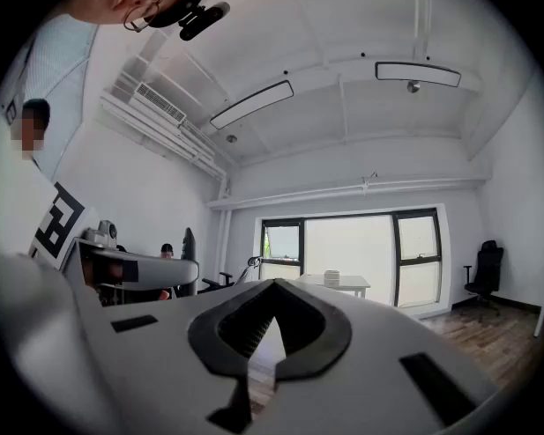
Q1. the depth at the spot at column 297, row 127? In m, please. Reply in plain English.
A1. Measured from the camera, the spot at column 297, row 127 is 2.13 m away.

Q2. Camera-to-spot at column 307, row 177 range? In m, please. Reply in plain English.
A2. In this image, the depth of the spot at column 307, row 177 is roughly 2.28 m.

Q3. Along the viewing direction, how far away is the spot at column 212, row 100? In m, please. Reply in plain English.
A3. The camera's distance to the spot at column 212, row 100 comes out to 1.66 m.

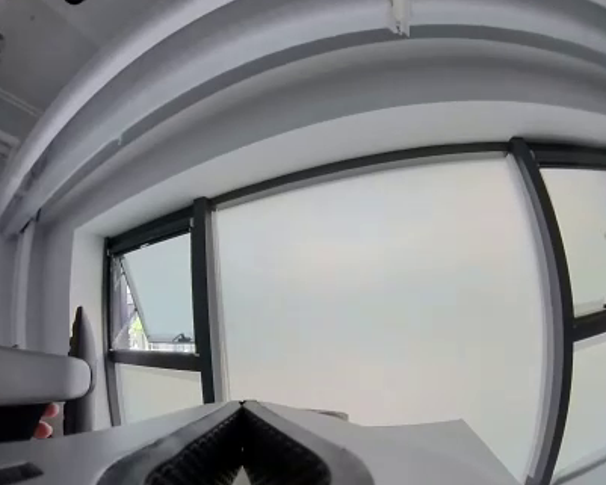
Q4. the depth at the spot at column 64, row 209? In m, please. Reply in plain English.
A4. Measured from the camera, the spot at column 64, row 209 is 1.17 m away.

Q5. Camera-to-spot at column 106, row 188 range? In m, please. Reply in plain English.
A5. In this image, the depth of the spot at column 106, row 188 is roughly 1.07 m.

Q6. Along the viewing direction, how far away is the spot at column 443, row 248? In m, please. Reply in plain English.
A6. The camera's distance to the spot at column 443, row 248 comes out to 0.97 m.

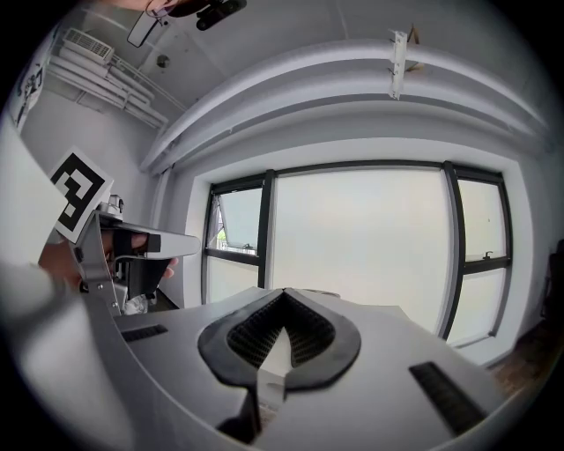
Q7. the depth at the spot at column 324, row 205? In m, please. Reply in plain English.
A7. Measured from the camera, the spot at column 324, row 205 is 1.09 m away.

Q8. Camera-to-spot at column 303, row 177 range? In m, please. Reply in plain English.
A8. In this image, the depth of the spot at column 303, row 177 is roughly 1.20 m.

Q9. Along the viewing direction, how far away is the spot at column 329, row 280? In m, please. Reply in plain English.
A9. The camera's distance to the spot at column 329, row 280 comes out to 0.99 m.

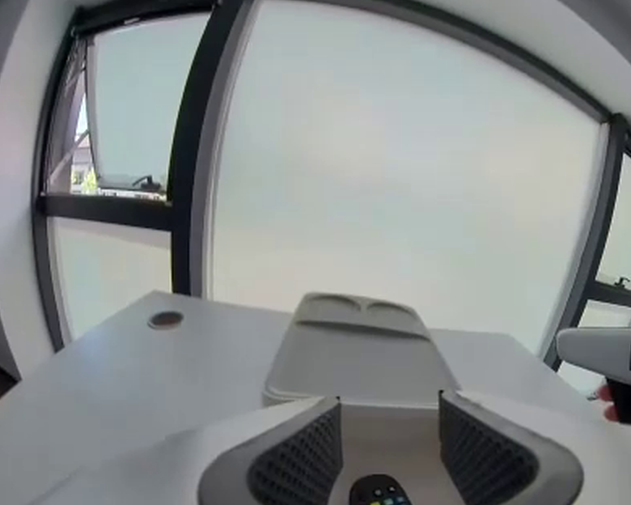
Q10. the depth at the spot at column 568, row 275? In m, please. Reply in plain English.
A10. Measured from the camera, the spot at column 568, row 275 is 0.73 m away.

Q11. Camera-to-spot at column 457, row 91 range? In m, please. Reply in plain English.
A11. In this image, the depth of the spot at column 457, row 91 is roughly 0.70 m.

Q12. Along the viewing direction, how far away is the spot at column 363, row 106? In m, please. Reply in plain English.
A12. The camera's distance to the spot at column 363, row 106 comes out to 0.75 m.

